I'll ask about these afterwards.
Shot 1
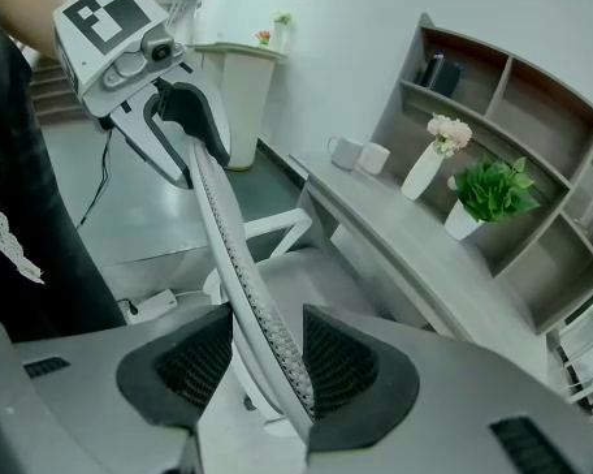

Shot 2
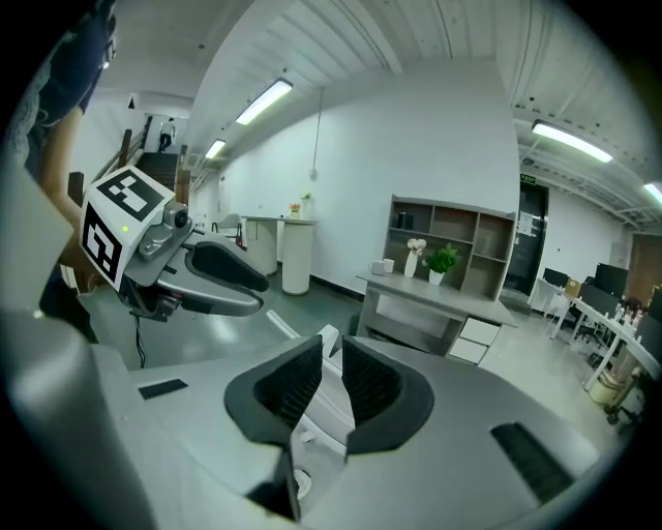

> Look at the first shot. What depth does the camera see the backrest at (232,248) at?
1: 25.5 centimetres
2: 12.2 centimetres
2
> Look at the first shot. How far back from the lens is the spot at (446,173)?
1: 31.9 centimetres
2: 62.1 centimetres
2
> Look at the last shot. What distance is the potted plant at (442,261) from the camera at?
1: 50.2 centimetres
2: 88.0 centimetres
2
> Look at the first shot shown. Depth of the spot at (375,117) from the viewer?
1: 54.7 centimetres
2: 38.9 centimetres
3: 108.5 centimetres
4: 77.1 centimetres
4
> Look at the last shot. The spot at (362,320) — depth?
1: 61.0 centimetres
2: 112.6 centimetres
2
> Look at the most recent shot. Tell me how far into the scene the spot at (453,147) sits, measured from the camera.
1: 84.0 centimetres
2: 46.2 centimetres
1
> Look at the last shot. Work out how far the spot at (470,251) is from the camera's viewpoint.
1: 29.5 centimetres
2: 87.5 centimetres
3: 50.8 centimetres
2
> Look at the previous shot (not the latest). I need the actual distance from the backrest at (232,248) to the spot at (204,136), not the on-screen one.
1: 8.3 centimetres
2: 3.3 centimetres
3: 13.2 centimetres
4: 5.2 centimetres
3
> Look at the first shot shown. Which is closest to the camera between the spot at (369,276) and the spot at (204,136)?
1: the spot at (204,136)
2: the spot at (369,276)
1
